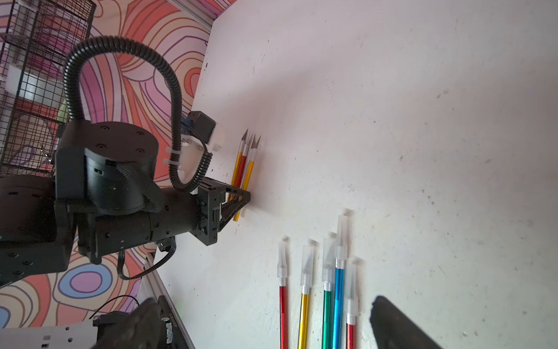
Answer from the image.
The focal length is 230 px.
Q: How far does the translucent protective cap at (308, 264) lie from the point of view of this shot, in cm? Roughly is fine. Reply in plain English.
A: From the viewpoint of this photo, the translucent protective cap at (308, 264) is 25 cm away.
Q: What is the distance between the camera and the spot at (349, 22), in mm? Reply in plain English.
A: In this image, the depth of the spot at (349, 22) is roughly 295 mm.
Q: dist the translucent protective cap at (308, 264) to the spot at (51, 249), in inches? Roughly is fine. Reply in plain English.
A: The actual distance between the translucent protective cap at (308, 264) and the spot at (51, 249) is close to 9 in.
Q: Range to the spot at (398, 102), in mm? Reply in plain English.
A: The spot at (398, 102) is at a depth of 227 mm.
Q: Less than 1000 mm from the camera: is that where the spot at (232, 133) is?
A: yes
